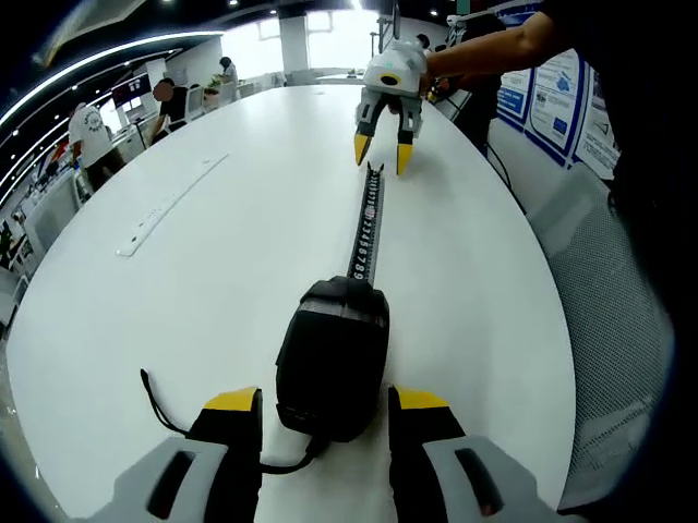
Of the surface at <368, 452> and the surface at <215, 319>, the camera is closer to the surface at <368, 452>.
In this image, the depth of the surface at <320, 167> is roughly 33.6 cm.
As for the hard case located at <333, 338> and the surface at <432, 247>, the farther away is the surface at <432, 247>.
The range from the camera to the surface at <521, 287> is 19.9 cm.
